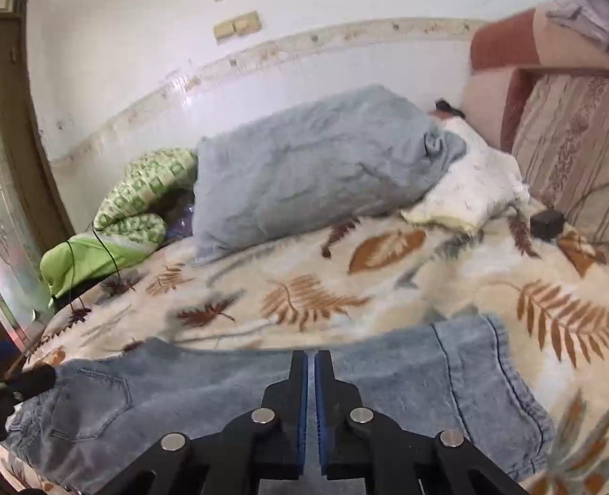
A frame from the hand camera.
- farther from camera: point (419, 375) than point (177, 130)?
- Nope
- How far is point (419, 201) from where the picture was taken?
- About 571 millimeters
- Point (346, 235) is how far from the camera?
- About 578 millimeters
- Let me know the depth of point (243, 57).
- About 889 millimeters
